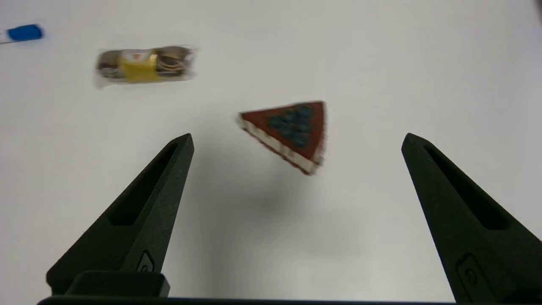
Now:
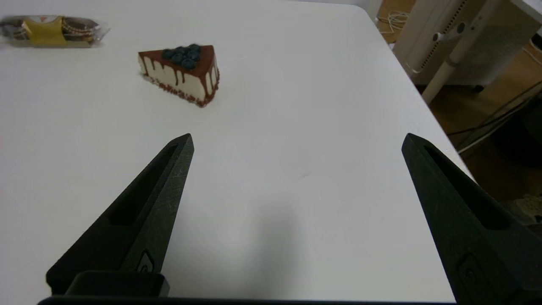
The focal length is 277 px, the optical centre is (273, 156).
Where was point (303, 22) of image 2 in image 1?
[429, 21]
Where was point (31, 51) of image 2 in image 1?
[128, 88]
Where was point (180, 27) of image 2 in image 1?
[274, 40]
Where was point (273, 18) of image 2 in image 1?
[388, 16]
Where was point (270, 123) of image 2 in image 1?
[383, 200]
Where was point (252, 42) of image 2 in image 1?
[361, 62]
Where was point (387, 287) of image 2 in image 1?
out of view
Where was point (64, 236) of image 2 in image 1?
out of view
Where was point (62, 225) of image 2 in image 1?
out of view
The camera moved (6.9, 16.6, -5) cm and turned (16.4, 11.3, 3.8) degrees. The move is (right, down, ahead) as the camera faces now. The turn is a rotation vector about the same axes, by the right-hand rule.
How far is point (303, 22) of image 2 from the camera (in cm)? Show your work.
Same point in image 1: (429, 21)
Lens distortion: small
Without the rotation = (429, 21) rotated by (-16.4, -11.3, -3.8) degrees = (348, 109)
Parallax in y = 109 - 22 = 87 px
Pixels from centre = 109 - 156 = -47 px
Depth = (focal length * move down - pixels from centre * move ahead) / parallax = (277 * 16.6 - (-47) * (-5)) / 87 = (4598.2 - 235) / 87 = 4363.2 / 87 = 50.2 cm
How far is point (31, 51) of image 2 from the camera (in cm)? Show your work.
Same point in image 1: (128, 88)
Lens distortion: small
Without the rotation = (128, 88) rotated by (-16.4, -11.3, -3.8) degrees = (52, 178)
Parallax in y = 178 - 51 = 127 px
Pixels from centre = 178 - 156 = 22 px
Depth = (focal length * move down - pixels from centre * move ahead) / parallax = (277 * 16.6 - 22 * (-5)) / 127 = (4598.2 - (-110)) / 127 = 4708.2 / 127 = 37.1 cm
